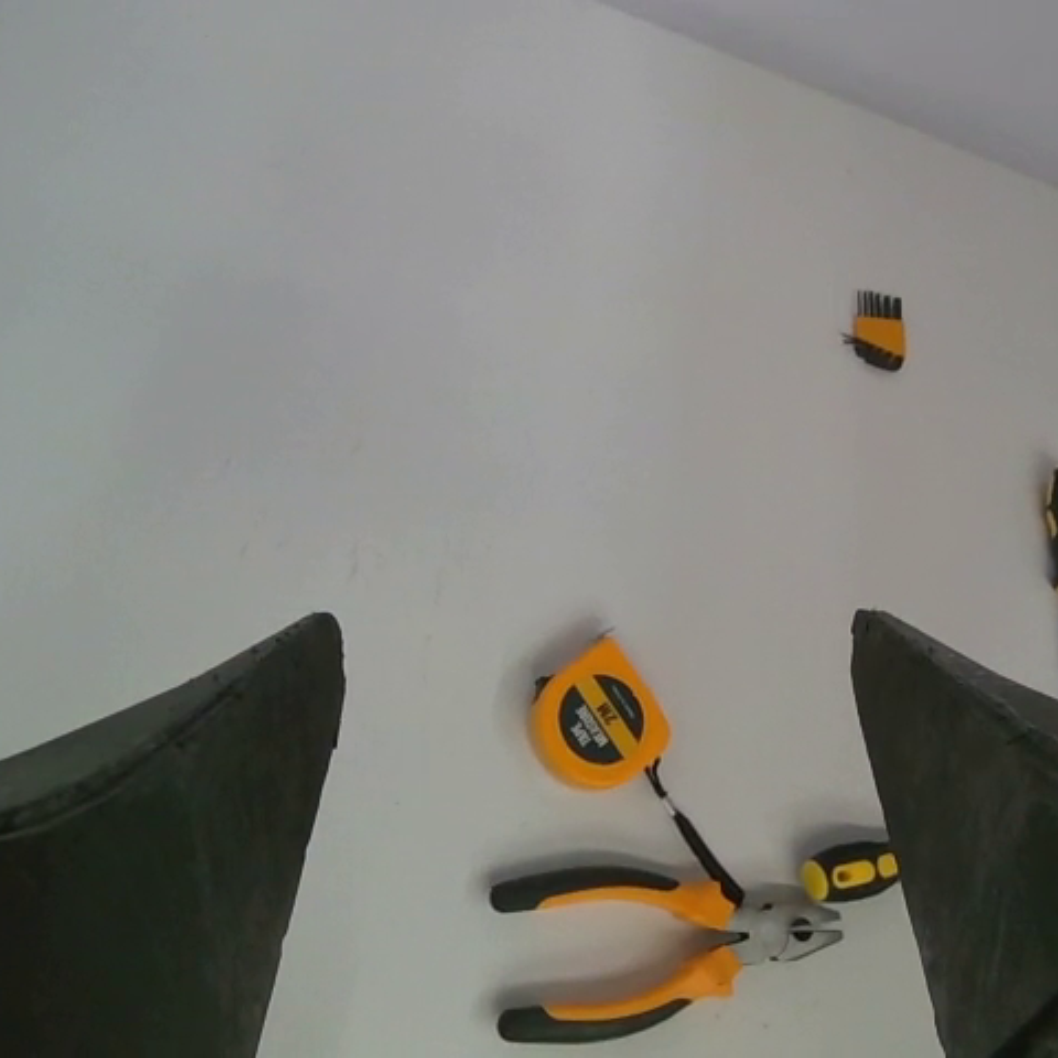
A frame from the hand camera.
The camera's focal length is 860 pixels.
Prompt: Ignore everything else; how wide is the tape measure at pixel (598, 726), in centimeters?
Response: 6 cm

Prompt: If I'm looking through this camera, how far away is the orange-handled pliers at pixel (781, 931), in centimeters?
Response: 39 cm

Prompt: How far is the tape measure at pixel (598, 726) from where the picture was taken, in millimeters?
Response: 389 mm

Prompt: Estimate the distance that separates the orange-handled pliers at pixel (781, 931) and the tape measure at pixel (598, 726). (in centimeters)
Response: 13 cm

